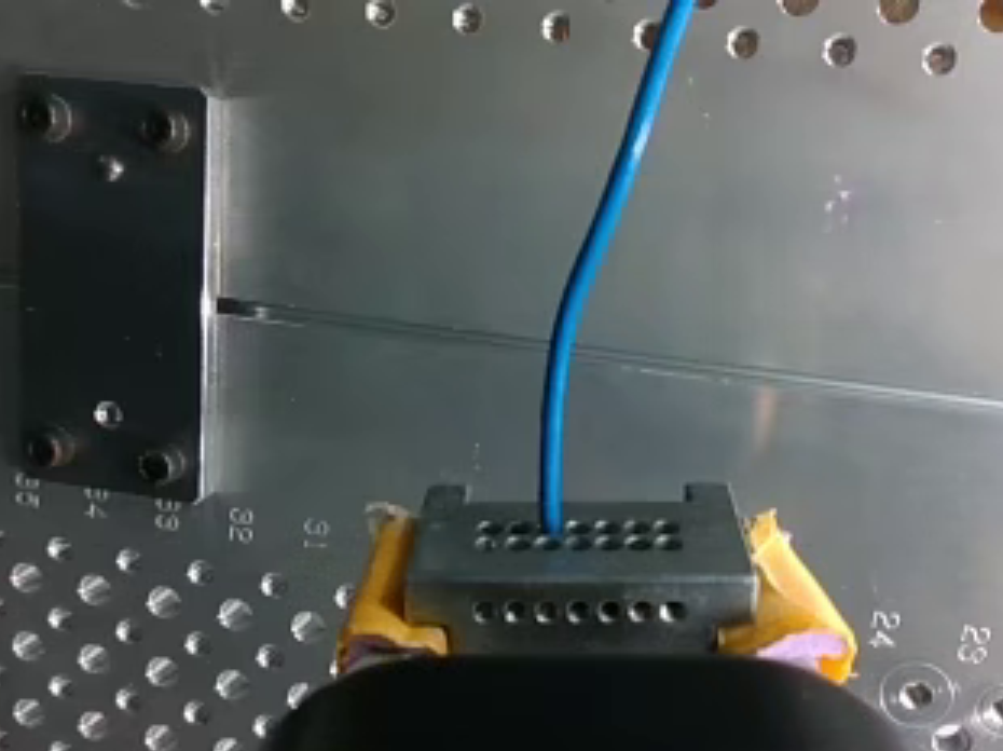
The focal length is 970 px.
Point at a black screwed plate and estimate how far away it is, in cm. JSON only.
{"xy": [114, 273], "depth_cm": 23.6}
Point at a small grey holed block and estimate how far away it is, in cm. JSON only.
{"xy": [584, 568], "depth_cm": 12.0}
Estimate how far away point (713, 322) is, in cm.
22.0
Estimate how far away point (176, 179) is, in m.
0.23
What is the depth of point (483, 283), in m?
0.23
